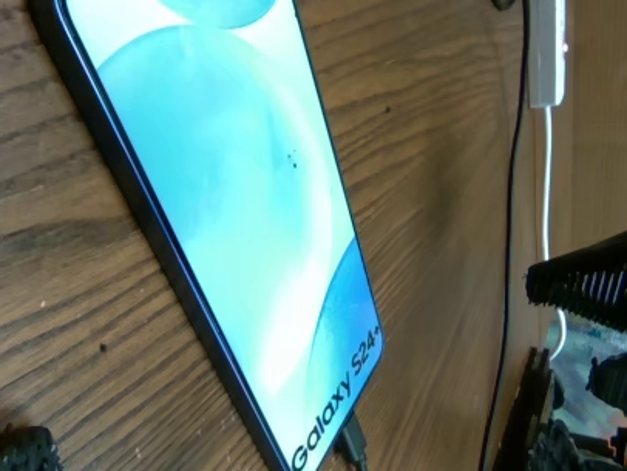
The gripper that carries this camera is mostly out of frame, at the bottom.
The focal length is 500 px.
On the wrist cam picture, the phone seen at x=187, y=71 is away from where the fingers aim, vertically, by 2.6 inches up.
The gripper's remaining advance to be level with the phone is 1.9 inches.
The lateral correction needed for the phone is to the left.
